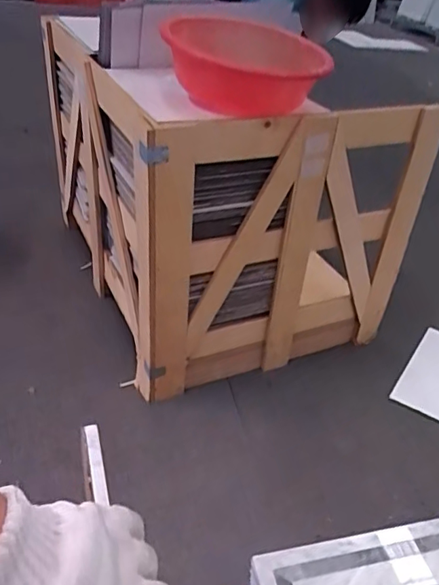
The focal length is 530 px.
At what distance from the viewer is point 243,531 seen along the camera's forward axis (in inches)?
45.56

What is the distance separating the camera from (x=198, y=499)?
1.214 m

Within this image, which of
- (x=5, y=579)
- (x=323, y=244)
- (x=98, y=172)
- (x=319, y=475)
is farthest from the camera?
(x=98, y=172)

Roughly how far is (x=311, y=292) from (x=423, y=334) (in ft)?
1.644

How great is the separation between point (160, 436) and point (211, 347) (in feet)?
0.869

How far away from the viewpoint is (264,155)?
1.147 m

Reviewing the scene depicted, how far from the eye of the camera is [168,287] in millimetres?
1280

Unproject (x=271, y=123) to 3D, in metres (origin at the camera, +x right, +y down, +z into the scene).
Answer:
(0.109, -0.351, 1.106)

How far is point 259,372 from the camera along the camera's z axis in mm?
1564

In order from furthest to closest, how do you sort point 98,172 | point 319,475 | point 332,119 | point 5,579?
point 98,172 > point 319,475 > point 332,119 > point 5,579

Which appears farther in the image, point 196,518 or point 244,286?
point 244,286

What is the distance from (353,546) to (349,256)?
2.976 ft

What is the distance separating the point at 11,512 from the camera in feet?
0.865

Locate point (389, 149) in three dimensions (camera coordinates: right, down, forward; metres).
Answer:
(0.411, -0.345, 1.287)

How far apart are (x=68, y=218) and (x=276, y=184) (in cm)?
119.8

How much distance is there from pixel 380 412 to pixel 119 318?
0.803 metres

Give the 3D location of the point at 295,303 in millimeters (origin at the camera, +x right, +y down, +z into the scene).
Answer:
(212, 31, 1485)

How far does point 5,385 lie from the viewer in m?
1.514

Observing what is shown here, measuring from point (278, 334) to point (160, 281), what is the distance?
1.398 feet

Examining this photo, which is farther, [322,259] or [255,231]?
[322,259]

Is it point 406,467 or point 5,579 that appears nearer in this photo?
point 5,579

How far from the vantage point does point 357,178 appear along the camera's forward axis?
4.293 ft

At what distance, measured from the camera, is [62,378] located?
1503mm
